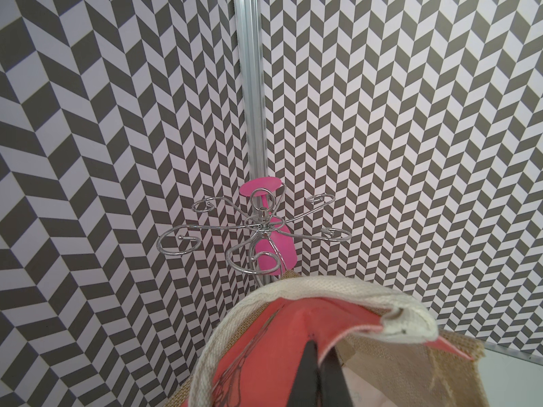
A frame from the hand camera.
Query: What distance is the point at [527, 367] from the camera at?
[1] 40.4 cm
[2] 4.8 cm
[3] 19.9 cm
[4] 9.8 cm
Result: [1]
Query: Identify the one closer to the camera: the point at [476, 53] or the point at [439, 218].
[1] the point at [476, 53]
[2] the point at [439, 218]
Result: [1]
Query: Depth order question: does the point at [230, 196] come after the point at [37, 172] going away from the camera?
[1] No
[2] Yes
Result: [2]
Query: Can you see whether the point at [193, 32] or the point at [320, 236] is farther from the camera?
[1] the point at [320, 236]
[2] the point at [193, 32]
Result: [1]
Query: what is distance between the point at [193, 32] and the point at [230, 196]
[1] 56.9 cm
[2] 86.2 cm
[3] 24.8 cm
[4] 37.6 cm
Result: [3]
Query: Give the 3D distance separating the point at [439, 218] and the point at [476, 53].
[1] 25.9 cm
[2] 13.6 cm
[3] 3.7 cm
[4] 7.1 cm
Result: [1]
